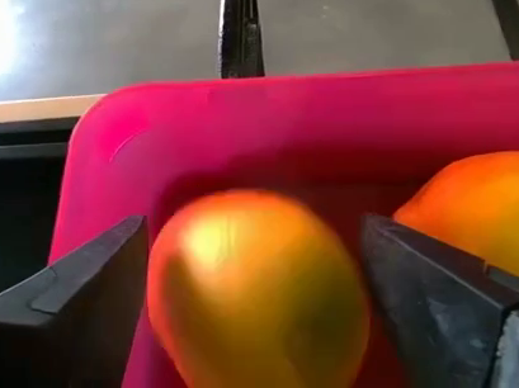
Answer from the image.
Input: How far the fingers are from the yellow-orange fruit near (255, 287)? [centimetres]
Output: 1.7
